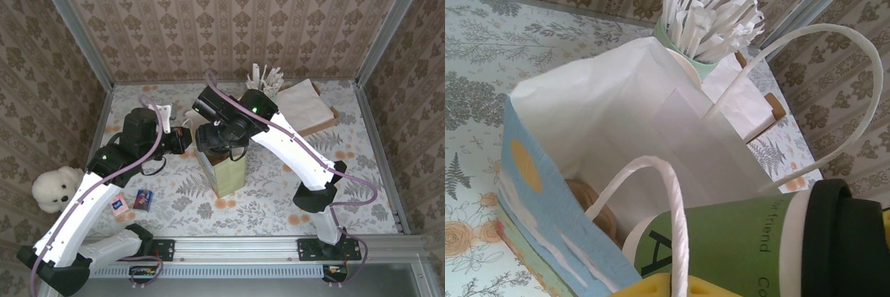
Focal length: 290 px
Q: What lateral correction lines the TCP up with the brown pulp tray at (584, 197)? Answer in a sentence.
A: The left-right offset of the brown pulp tray at (584, 197) with respect to the end effector is 10.7 cm left.
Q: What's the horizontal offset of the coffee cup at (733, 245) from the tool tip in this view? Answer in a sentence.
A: Seen from the wrist camera, the coffee cup at (733, 245) is offset from the fingertips by 2.4 cm right.
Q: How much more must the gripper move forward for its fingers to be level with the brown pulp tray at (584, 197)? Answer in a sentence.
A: Moving straight along its axis, the tool tip reaches the level of the brown pulp tray at (584, 197) after 25.0 cm.
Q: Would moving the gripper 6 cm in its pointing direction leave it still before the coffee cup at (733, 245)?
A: No.
